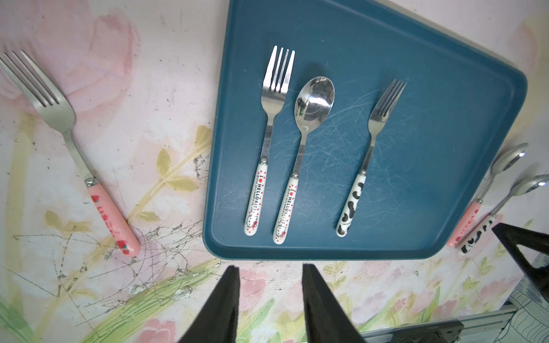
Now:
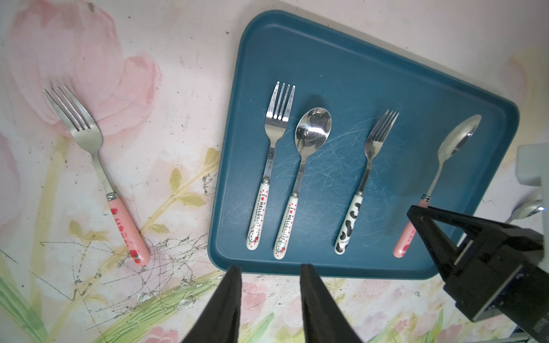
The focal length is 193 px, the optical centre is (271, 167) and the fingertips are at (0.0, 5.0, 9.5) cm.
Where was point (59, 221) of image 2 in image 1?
[33, 212]
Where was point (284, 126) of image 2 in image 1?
[282, 98]
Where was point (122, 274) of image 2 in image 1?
[111, 266]
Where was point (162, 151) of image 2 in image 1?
[146, 130]
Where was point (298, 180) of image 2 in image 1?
[298, 160]
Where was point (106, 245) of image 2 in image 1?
[90, 236]
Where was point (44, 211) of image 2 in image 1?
[14, 200]
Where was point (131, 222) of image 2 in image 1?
[115, 210]
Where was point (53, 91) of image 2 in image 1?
[8, 58]
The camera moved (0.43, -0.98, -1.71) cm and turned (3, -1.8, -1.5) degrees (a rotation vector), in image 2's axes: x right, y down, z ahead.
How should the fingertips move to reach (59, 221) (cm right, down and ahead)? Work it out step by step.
Same point in image 1: (33, 212)
Lens distortion: small
Without the rotation = (33, 212) rotated by (-3, 1.8, 1.5) degrees = (44, 215)
Shift in x = 44 - 59 = -15 px
Pixels from centre = 44 - 271 = -227 px
Depth = (focal length · move right - pixels from centre · move ahead) / shift = (193 · 0.43 - (-227) · (-1.71)) / (-15) = (82.99 - 388.17) / (-15) = -305.18 / (-15) = 20.3 cm
Right of the camera ≈ -22.5 cm
Down from the camera ≈ 5.4 cm
From the fingertips = (right, down, depth) - fingertips = (-22.5, 5.4, 20.3) - (0.0, 5.0, 9.5) = (-22.5, 0.4, 10.8) cm
Between the fingers? no
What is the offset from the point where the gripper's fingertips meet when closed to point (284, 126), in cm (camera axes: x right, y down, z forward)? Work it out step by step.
Same point in image 1: (282, 98)
Lens distortion: small, but non-square pixels can throw off triangulation
Depth by eye ≈ 20.2 cm
Right of the camera ≈ 1.3 cm
Down from the camera ≈ -4.1 cm
From the fingertips = (right, down, depth) - fingertips = (1.3, -4.1, 20.2) - (0.0, 5.0, 9.5) = (1.3, -9.1, 10.7) cm
Between the fingers? no
